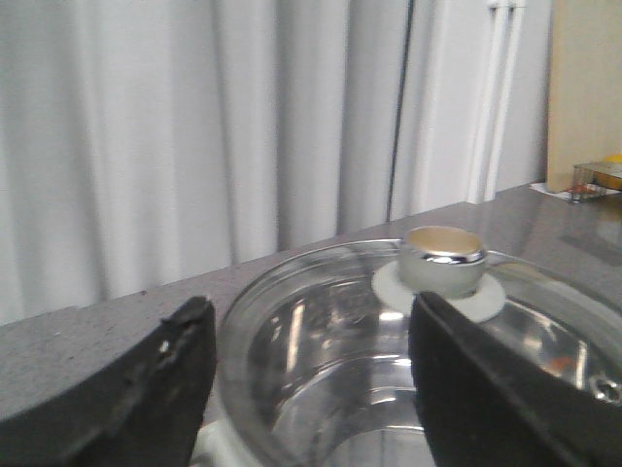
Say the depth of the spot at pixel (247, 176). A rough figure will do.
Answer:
Approx. 65 cm.
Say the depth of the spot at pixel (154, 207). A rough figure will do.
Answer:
Approx. 58 cm.
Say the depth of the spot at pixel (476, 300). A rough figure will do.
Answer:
Approx. 24 cm.
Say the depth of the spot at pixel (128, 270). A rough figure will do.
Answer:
Approx. 59 cm.
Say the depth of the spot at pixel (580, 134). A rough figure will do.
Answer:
Approx. 100 cm.
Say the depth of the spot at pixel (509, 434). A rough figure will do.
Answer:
Approx. 6 cm.
